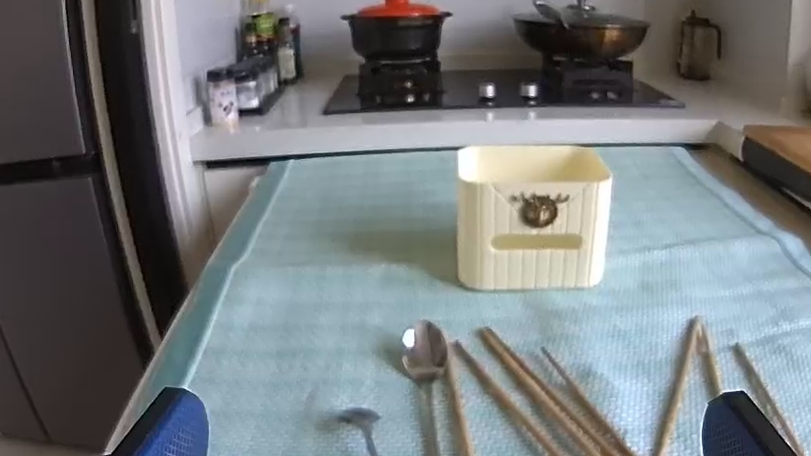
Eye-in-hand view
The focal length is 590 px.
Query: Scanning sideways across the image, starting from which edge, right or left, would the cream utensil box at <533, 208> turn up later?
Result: left
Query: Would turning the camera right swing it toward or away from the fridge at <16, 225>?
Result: away from
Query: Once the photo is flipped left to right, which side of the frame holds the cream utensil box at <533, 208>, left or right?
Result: left
